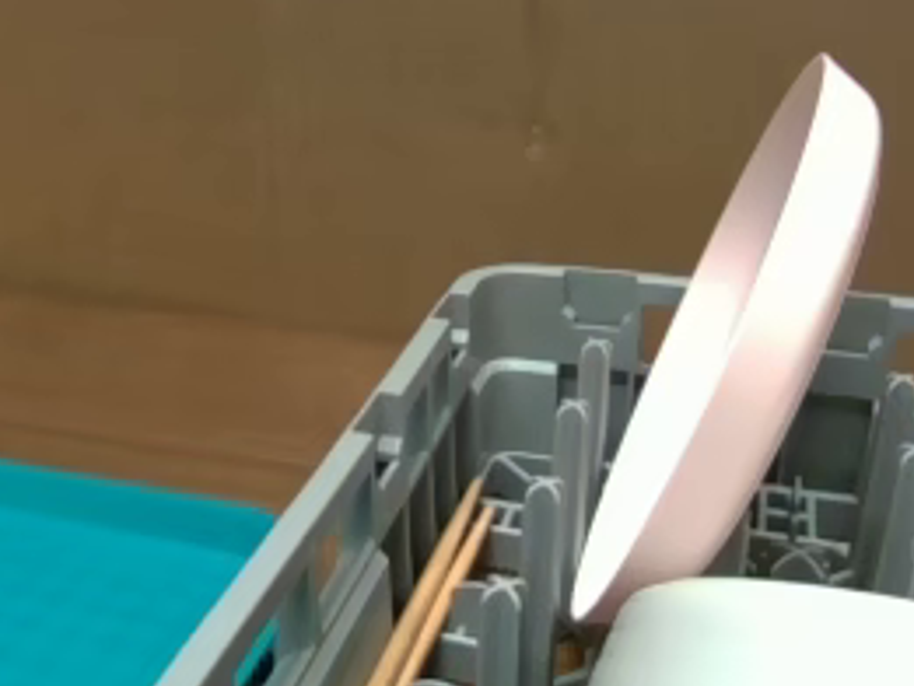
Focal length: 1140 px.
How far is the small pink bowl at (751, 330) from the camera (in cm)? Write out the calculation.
Real span ≈ 14.2 cm
Opposite edges: (618, 608), (863, 93)
Span in pixels = sqrt((863 - 618)^2 + (608 - 93)^2) = 570 px
Distance = focal length * real span / span in pixels = 1140 * 14.2 / 570 = 28.4 cm
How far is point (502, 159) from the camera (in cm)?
60.1
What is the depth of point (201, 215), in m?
0.682
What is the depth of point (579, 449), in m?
0.415
